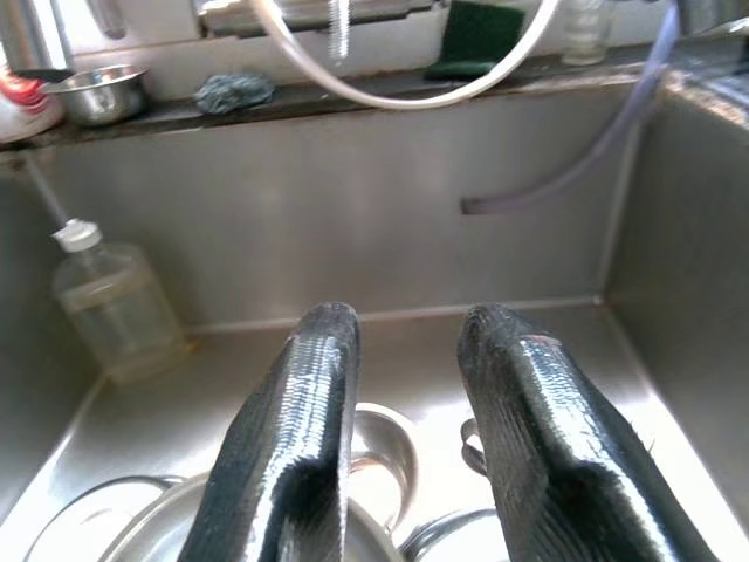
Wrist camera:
Q1. How much is the width of the bowl seen at x=102, y=96? Measure in centimeters.
A1. 6.9 centimetres.

Q2. i need the depth for the bowl seen at x=102, y=96
Measure in centimeters.
A2. 37.9 centimetres.

